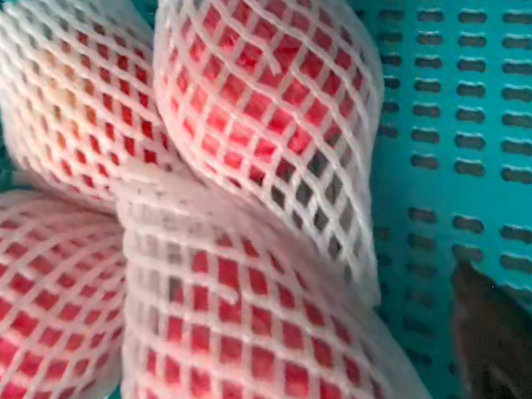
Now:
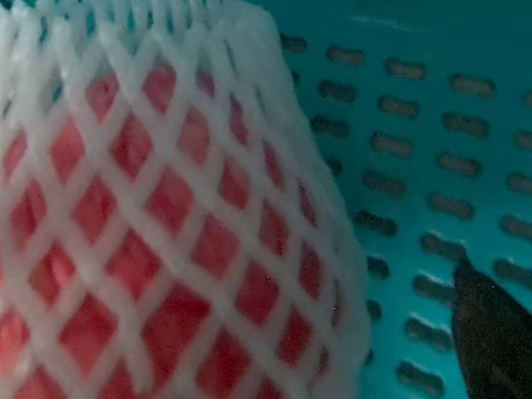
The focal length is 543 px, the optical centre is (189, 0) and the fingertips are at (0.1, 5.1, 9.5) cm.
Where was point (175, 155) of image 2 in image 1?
[265, 13]
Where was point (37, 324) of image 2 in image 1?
[209, 91]
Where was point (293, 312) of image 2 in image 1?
[330, 72]
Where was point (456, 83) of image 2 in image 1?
out of view
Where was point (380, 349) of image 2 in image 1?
[401, 125]
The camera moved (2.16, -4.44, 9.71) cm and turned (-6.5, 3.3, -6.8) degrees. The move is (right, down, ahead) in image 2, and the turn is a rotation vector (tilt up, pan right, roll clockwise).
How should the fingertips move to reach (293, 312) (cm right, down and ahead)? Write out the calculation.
Match in image 1: (330, 72)
Lens distortion: small
With the camera's turn undone = (330, 72) rotated by (6.5, -3.3, 6.8) degrees = (290, 24)
Disparity in y = 24 − 312 = -288 px
Pixels from centre = 24 − 0 = 24 px
Depth = (focal length × move down − pixels from centre × move ahead) ÷ disparity = (543 × (-4.44) − 24 × 9.71) ÷ (-288) = (-2410.92 − 233.04) ÷ (-288) = -2643.96 ÷ (-288) = 9.2 cm
Right of the camera ≈ 1.8 cm
Down from the camera ≈ 4.9 cm
From the fingertips = (right, down, depth) − fingertips = (1.8, 4.9, 9.2) − (0.1, 5.1, 9.5) = (1.7, -0.2, -0.3) cm
Between the fingers? yes
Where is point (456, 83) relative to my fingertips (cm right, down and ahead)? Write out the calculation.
Match in image 1: out of view, so can't triangulate
Depth by eye ≈ 13.3 cm
Right of the camera = (x − centre x) × depth ÷ focal length = (456 − 189) × 13.3 ÷ 543 = 6.5 cm
Down from the camera = (y − centre y) × depth ÷ focal length = (83 − 0) × 13.3 ÷ 543 = 2.0 cm
From the fingertips = (right, down, depth) − fingertips = (6.5, 2.0, 13.3) − (0.1, 5.1, 9.5) = (6.4, -3.1, 3.8) cm
Between the fingers? no
